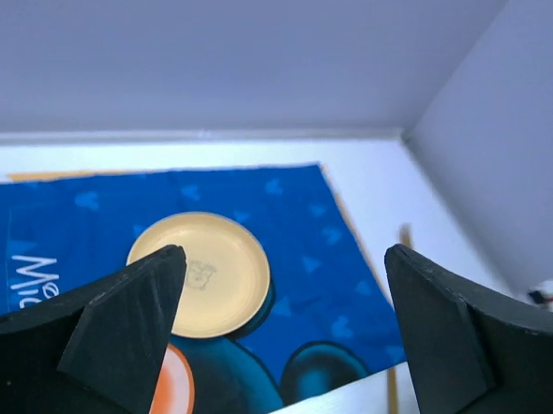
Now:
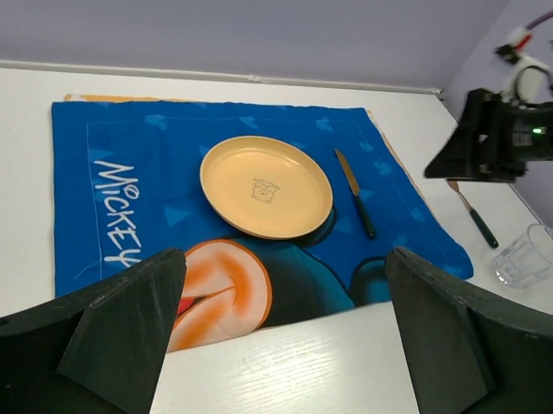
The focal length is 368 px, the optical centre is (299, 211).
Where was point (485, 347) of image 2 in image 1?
on the gripper
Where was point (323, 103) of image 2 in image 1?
[276, 160]
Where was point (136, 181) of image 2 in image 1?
[57, 277]
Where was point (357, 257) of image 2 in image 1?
[293, 345]
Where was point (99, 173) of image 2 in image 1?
[17, 270]
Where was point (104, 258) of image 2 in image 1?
hidden
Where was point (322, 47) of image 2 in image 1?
[275, 102]
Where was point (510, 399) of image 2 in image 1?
on the gripper
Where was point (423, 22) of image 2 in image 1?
[380, 73]
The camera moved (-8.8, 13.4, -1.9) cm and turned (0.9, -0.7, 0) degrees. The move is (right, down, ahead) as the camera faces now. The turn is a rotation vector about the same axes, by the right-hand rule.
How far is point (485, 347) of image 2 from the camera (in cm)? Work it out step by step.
Same point in image 1: it moves with the camera, so can't triangulate
Depth ≈ 7.3 cm
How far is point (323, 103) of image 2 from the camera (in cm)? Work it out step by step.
Same point in image 1: (276, 160)
Lens distortion: small
With the camera's turn undone = (276, 160) rotated by (-0.9, 0.7, 0) degrees = (281, 166)
Parallax in y = 166 - 103 = 63 px
Pixels from centre = 166 - 211 = -45 px
Depth = (focal length * move down - pixels from centre * move ahead) / parallax = (368 * 13.4 - (-45) * (-1.9)) / 63 = (4931.2 - 85.5) / 63 = 4845.7 / 63 = 76.9 cm
